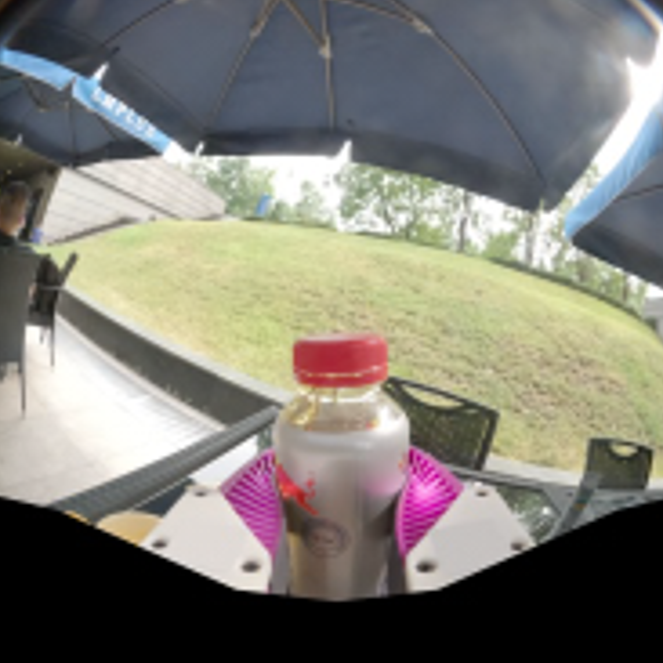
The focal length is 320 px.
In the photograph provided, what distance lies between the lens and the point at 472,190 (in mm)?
1539

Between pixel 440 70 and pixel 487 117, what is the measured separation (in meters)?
0.36

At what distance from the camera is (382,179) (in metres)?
4.80

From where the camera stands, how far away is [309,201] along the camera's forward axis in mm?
5099

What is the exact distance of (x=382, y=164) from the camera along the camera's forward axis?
1.68m

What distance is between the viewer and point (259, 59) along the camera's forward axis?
1.24 metres

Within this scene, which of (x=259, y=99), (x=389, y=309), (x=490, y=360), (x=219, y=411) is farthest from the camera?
(x=389, y=309)

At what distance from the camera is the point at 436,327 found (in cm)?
372.7

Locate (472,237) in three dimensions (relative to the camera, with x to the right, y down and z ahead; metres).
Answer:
(2.272, -1.495, 4.585)

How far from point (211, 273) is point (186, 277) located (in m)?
0.38

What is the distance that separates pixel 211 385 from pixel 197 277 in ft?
7.64

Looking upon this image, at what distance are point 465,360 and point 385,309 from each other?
117.8cm

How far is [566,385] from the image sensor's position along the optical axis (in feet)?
10.02

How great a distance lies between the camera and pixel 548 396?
2.96 metres

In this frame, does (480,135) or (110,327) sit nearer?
(480,135)

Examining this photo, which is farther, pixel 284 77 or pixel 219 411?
pixel 219 411

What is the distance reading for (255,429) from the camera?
62.6 centimetres

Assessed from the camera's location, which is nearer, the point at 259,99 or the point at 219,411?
the point at 259,99

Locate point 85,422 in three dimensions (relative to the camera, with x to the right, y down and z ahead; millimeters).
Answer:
(-1530, 588, 1444)

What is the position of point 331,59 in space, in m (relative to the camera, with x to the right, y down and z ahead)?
(-0.009, -1.407, 1.189)

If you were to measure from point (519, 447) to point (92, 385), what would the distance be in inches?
148.48

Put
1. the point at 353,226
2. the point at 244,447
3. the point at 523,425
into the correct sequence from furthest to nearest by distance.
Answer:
the point at 353,226
the point at 523,425
the point at 244,447

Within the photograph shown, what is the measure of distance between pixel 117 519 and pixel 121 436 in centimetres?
184.2
